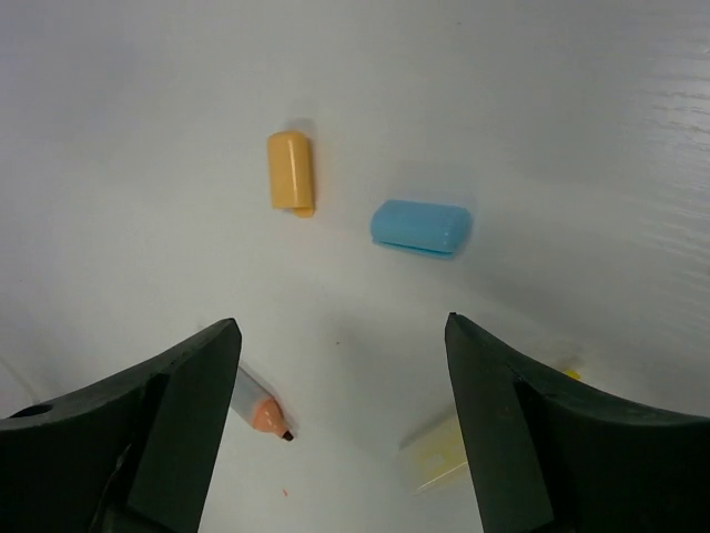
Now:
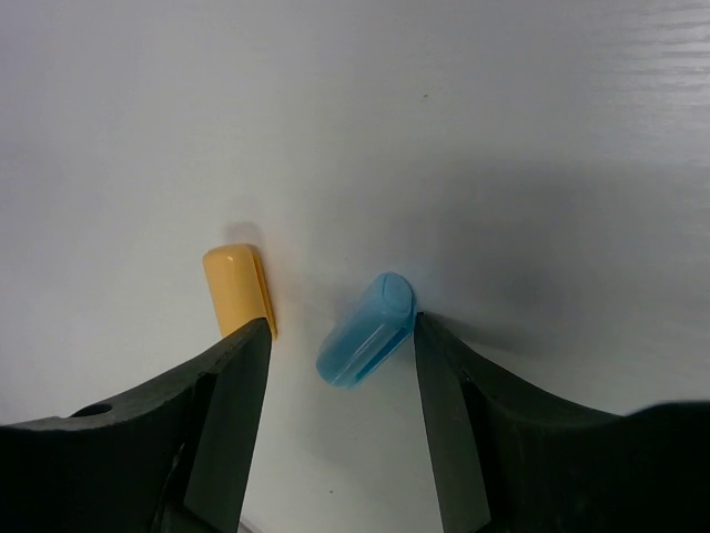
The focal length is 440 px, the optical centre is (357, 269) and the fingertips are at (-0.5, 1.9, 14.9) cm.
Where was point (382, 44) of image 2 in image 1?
out of view
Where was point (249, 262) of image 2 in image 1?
[303, 150]
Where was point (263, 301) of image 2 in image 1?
[309, 182]
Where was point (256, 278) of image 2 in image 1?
[307, 164]
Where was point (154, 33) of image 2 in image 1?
out of view
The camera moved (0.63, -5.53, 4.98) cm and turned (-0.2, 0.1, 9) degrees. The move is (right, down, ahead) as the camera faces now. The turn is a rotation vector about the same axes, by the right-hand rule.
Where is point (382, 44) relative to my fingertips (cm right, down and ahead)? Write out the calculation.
Match in image 1: out of view, so can't triangulate
Depth: about 13.8 cm
Right of the camera = (x - centre x) * depth / focal length = (382 - 357) * 13.8 / 440 = 0.8 cm
Down from the camera = (y - centre y) * depth / focal length = (44 - 269) * 13.8 / 440 = -7.1 cm
From the fingertips = (right, down, depth) - fingertips = (0.8, -7.1, 13.8) - (-0.5, 1.9, 14.9) = (1.3, -9.0, -1.1) cm
Between the fingers? no
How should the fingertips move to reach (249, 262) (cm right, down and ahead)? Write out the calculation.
Match in image 1: (303, 150)
Lens distortion: small
Without the rotation = (303, 150) rotated by (0.2, -0.1, -9) degrees = (284, 158)
Parallax in y = 158 - 262 = -104 px
Pixels from centre = 158 - 269 = -111 px
Depth = (focal length * move down - pixels from centre * move ahead) / parallax = (440 * (-5.53) - (-111) * 4.98) / (-104) = (-2433.2 - (-552.78)) / (-104) = -1880.42 / (-104) = 18.1 cm
Right of the camera = (x - centre x) * depth / focal length = (249 - 357) * 18.1 / 440 = -4.4 cm
Down from the camera = (y - centre y) * depth / focal length = (262 - 269) * 18.1 / 440 = -0.3 cm
From the fingertips = (right, down, depth) - fingertips = (-4.4, -0.3, 18.1) - (-0.5, 1.9, 14.9) = (-3.9, -2.2, 3.2) cm
Between the fingers? no
